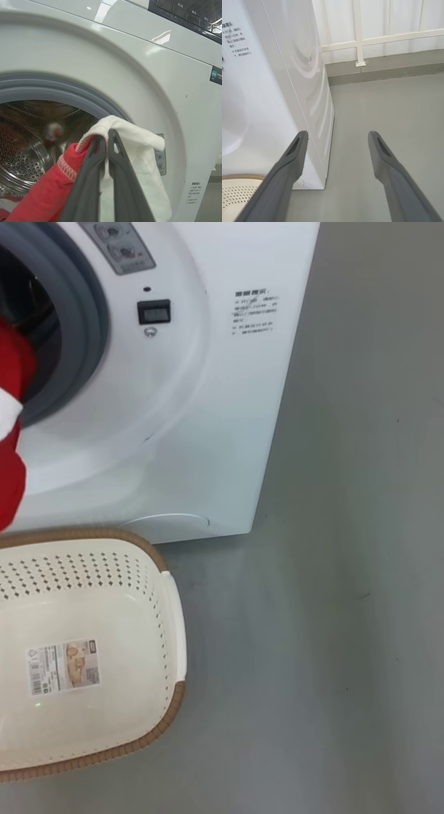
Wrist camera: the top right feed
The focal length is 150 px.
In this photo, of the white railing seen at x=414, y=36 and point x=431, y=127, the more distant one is the white railing seen at x=414, y=36.
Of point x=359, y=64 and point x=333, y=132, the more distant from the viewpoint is point x=359, y=64.
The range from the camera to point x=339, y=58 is 1289 millimetres.
